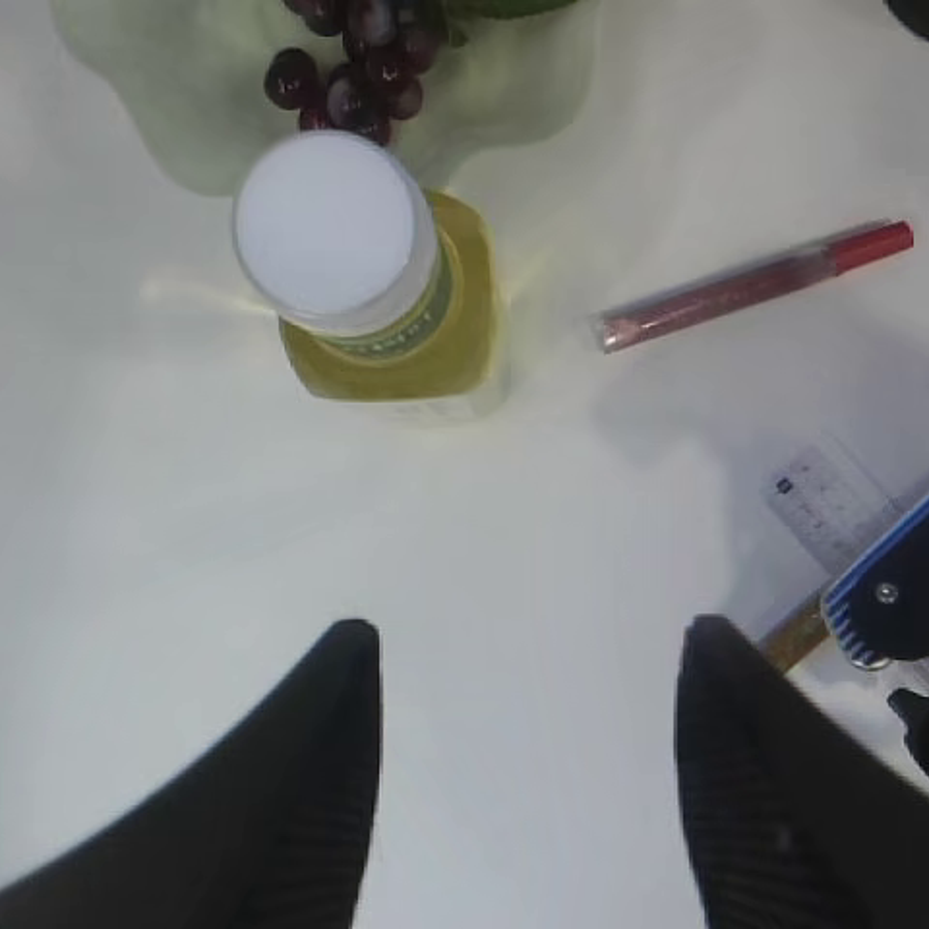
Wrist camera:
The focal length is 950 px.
Suppose a depth sensor read the bottle at x=370, y=266 as exactly as far away as the grape at x=293, y=86, and the reading for the grape at x=293, y=86 was accurate. Was the reading for the bottle at x=370, y=266 too high or too low?
too high
To push the grape at x=293, y=86 off the nearer of the photo's left and right edges, which side of it do I poke, right or left?
right
Scanning the camera image from right to left, does the grape at x=293, y=86 show up later than the gripper?
yes
